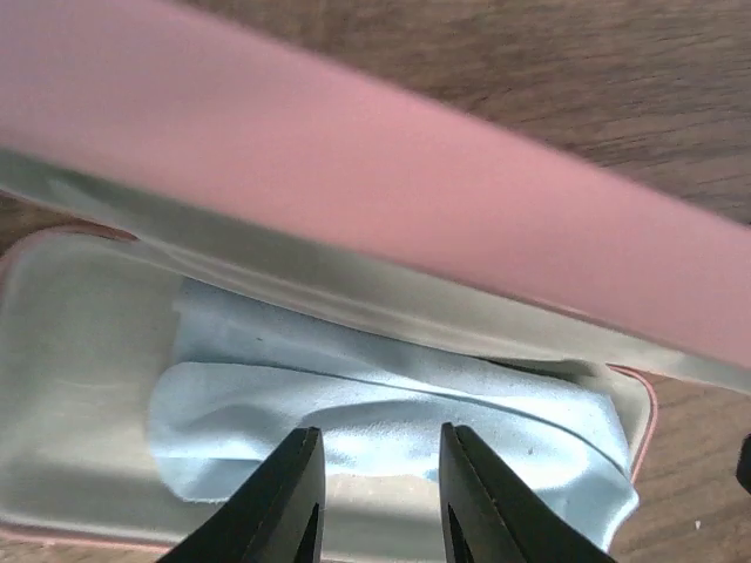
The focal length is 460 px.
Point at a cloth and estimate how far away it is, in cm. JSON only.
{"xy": [262, 370], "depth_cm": 11.6}
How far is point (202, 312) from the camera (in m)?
0.112
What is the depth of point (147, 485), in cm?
11.7
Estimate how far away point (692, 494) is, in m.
0.157
